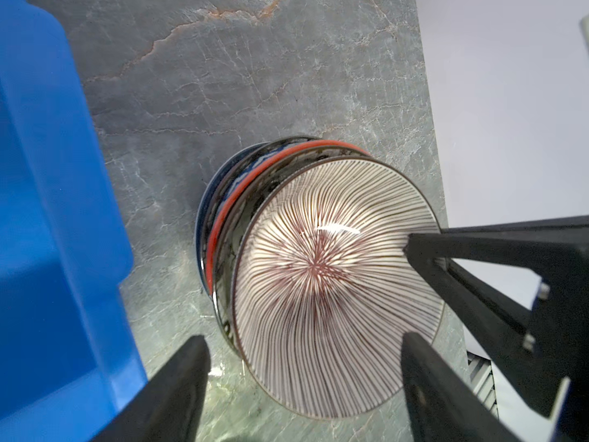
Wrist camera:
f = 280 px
What is the distance between the camera and the striped bowl at 326,276? Answer in a sentence.
Answer:
Seen from the camera, the striped bowl at 326,276 lies at a depth of 6.9 inches.
What side-to-side motion aligns the claw with the striped bowl at 326,276? Answer in a sentence.
Answer:
I need to move sideways to line up with the striped bowl at 326,276, and the move is 0.7 inches right.
